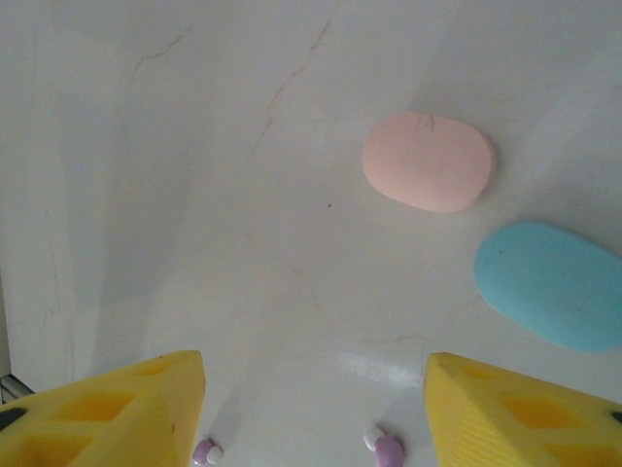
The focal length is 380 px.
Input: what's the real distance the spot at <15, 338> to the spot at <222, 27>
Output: Looks like 23.2 in.
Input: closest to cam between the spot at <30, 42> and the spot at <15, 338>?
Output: The spot at <30, 42>, by the look of it.
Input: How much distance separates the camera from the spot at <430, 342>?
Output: About 7.9 in.
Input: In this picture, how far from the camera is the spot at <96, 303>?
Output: Its depth is about 16.2 in.
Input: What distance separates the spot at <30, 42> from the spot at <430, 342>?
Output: Roughly 20.9 in.
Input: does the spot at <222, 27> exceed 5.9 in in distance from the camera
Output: yes
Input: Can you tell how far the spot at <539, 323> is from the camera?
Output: It's about 5.9 in away.
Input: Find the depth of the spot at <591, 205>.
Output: It's about 6.1 in away.
